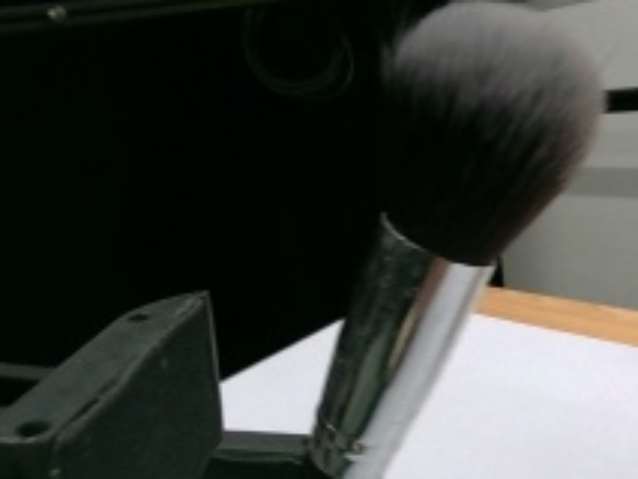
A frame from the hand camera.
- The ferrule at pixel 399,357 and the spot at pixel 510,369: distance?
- About 38.9 cm
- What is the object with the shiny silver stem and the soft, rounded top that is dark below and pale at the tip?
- It is a makeup brush.
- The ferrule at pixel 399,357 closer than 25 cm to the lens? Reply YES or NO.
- YES
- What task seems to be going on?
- The gripper seems to be handling a makeup brush above a white surface.
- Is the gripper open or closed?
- Can't tell from this view
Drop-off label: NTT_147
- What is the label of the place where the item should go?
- The item should go to the place labelled NTT_147.
